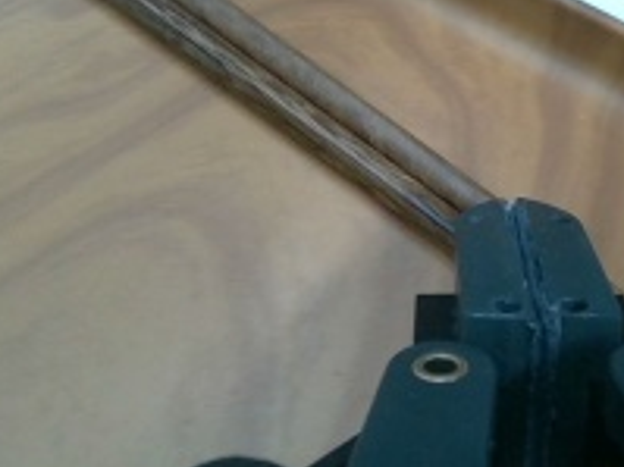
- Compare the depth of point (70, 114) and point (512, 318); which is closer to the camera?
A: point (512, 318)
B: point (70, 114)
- A
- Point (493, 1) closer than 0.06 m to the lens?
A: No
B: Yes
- A
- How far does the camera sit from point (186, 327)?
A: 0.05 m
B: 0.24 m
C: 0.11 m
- C
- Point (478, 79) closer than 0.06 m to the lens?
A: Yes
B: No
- B
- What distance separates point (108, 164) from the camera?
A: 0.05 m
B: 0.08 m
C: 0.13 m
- C
